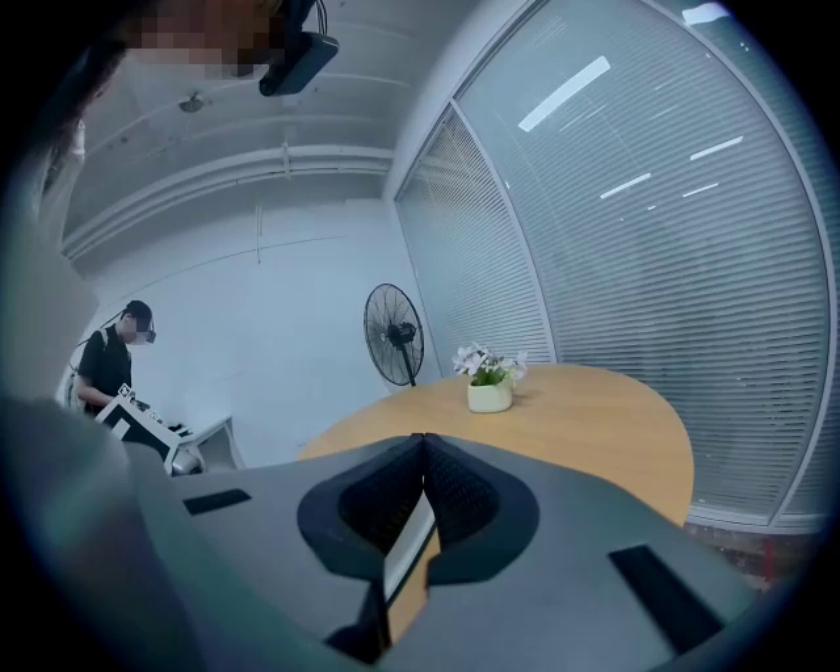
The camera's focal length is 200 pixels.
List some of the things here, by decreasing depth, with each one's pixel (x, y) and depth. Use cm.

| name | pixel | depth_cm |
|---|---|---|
| black fan | [393, 327] | 148.3 |
| potted white flower | [492, 383] | 50.5 |

